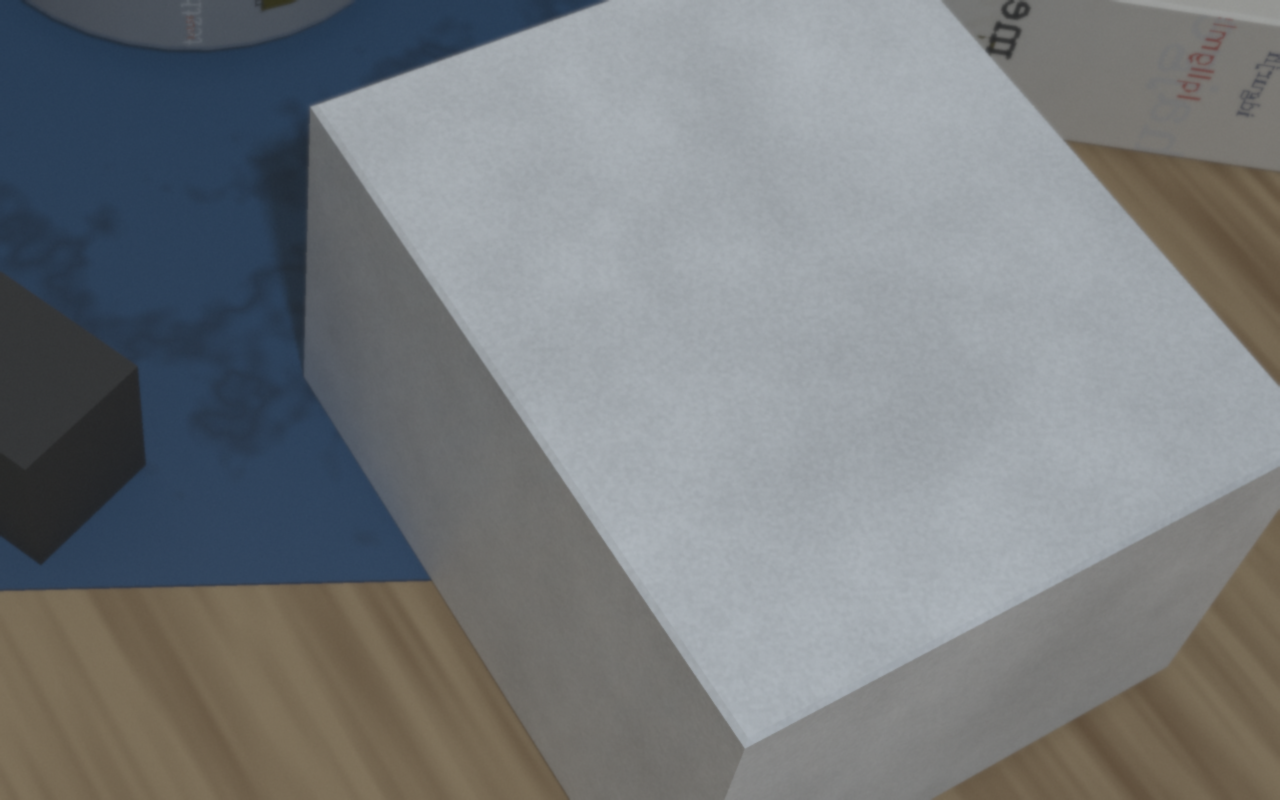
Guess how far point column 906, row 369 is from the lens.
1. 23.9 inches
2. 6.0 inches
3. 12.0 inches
3. 12.0 inches
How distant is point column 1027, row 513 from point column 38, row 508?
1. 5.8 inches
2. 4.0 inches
1. 5.8 inches
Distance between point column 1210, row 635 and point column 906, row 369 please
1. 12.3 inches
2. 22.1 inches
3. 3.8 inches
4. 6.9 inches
3. 3.8 inches
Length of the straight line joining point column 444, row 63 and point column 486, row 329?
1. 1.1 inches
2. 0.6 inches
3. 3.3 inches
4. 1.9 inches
4. 1.9 inches
